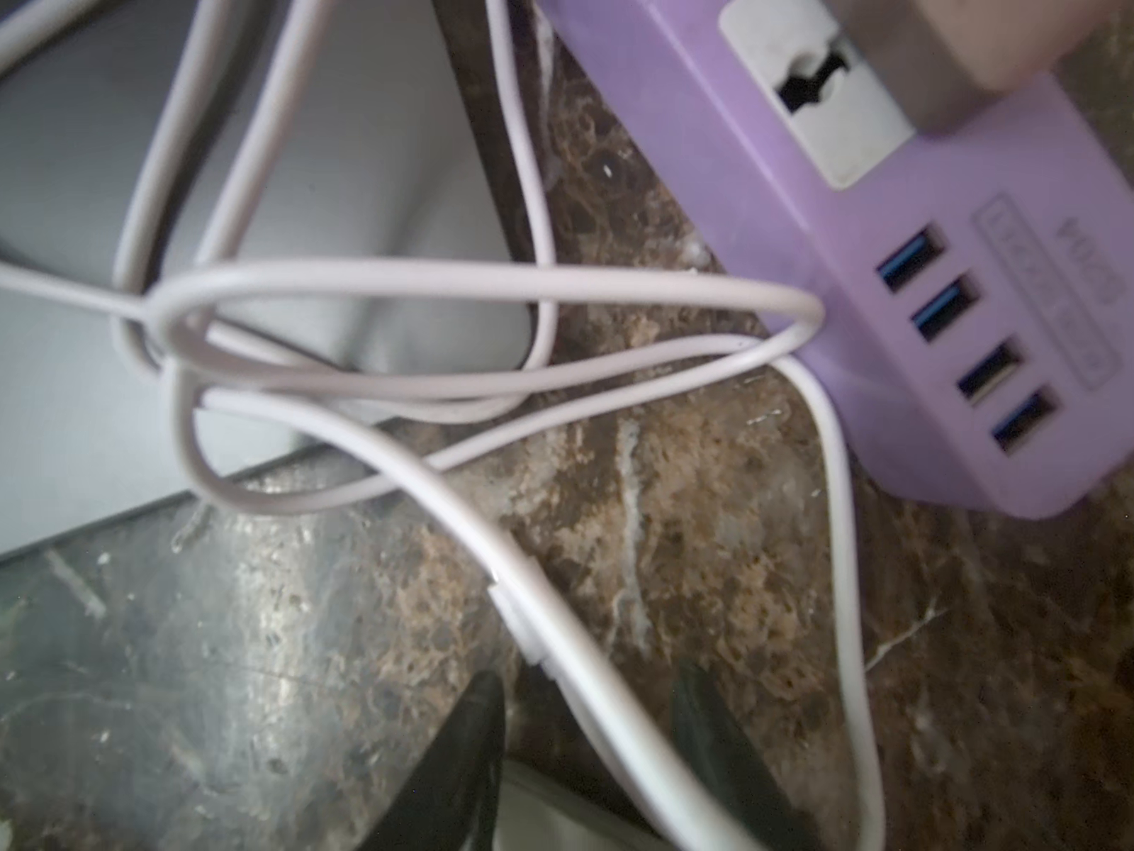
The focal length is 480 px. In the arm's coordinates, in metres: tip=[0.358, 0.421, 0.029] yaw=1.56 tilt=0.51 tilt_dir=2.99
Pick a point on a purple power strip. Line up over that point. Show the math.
Purple power strip: at (1091, 306)
Spot straight below the gripper: (585, 667)
Gap right in the picture: about 0.081 m
Gap up in the picture: about 0.068 m
Picture right, in the arm's axes = (cos(yaw), sin(yaw)) = (cos(1.56), sin(1.56)) = (0.011, 1.000)
Picture up, in the arm's axes = (-sin(yaw), cos(yaw)) = (-1.000, 0.011)
Move = gap right * picture right + gap up * picture up = 0.081 * (0.011, 1.000) + 0.068 * (-1.000, 0.011) = (-0.067, 0.082) m
Goal = tip + move = (0.358, 0.421) + (-0.067, 0.082) = (0.291, 0.503) m
Distance to move = sqrt((-0.067)^2 + 0.082^2) = 0.106 m
Lined up already (within 0.02 m)? 0.106 >= 0.02, so no
